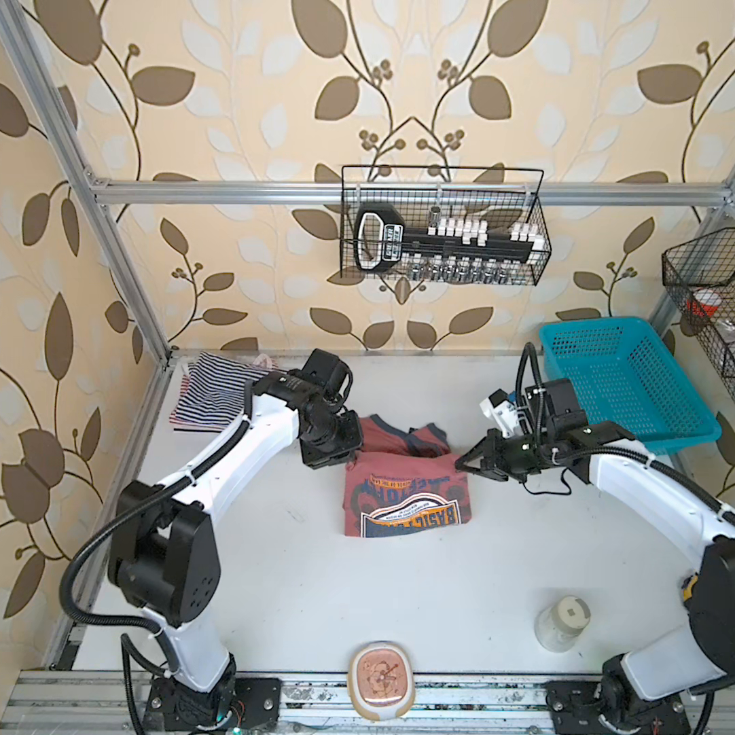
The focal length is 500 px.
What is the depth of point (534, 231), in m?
0.829
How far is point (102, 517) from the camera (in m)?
1.012
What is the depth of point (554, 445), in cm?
66.2
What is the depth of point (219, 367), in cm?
111.3
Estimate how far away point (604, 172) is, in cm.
91.7
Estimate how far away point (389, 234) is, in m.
0.839
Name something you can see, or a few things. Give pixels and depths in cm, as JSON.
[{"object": "black socket tool set", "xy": [449, 249], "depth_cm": 84.5}]
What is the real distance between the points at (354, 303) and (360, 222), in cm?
33.1
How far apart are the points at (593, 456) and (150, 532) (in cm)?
51.7
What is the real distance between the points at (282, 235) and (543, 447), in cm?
66.0
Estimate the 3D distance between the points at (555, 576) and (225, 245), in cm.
91.8
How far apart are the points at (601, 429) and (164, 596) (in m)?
0.545
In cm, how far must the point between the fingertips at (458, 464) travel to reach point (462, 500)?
7.1
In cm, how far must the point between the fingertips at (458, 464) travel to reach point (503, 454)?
10.6
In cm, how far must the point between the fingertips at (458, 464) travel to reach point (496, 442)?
10.7
